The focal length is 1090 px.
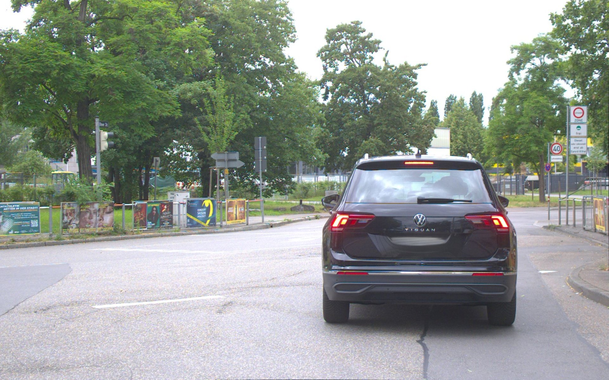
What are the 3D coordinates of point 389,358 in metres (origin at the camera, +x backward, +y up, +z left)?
(-8.62, -1.36, -0.69)

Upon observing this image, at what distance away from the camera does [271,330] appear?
32.5ft

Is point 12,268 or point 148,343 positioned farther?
point 12,268

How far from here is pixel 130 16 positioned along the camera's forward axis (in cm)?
3749

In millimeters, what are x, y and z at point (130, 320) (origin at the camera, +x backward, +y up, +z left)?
(-10886, -1336, 1726)

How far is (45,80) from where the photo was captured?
35.8 m

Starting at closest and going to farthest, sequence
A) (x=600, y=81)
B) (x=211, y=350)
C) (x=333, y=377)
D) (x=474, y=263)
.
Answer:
(x=333, y=377) → (x=211, y=350) → (x=474, y=263) → (x=600, y=81)

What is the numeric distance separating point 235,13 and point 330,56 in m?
17.0

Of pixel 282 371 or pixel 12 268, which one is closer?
pixel 282 371

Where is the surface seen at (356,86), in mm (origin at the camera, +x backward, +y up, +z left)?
(-69338, 6305, -3469)

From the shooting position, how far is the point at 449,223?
9.43 meters

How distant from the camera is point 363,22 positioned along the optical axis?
237 feet

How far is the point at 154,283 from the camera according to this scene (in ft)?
48.3

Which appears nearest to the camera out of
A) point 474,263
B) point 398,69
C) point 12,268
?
point 474,263

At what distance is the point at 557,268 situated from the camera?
56.1 ft

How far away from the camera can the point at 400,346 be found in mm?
9037

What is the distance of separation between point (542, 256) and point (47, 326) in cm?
1152

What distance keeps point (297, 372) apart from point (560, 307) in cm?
479

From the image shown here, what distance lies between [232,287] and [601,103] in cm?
2956

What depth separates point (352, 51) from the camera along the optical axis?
70914 mm

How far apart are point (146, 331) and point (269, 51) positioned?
45.8m

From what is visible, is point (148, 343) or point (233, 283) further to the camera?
point (233, 283)

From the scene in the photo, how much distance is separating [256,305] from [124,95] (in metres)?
24.8
